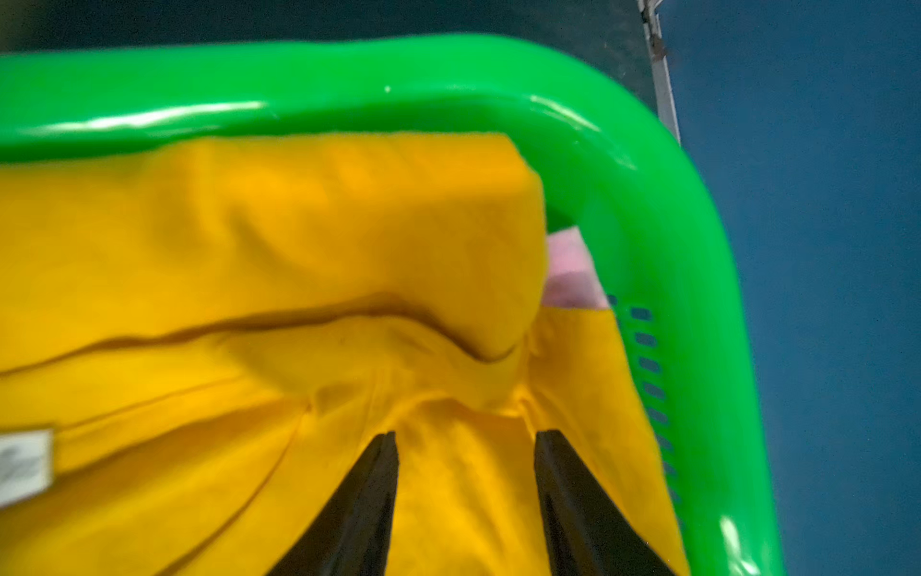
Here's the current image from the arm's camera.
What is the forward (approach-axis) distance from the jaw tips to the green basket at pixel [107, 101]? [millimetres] 14 millimetres
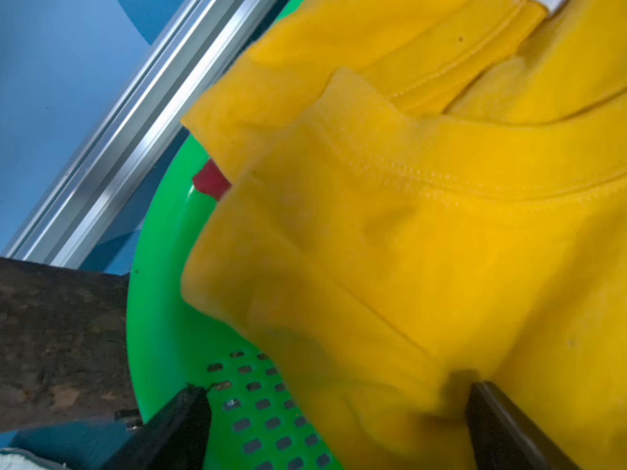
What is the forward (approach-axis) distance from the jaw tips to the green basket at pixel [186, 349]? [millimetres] 18 millimetres
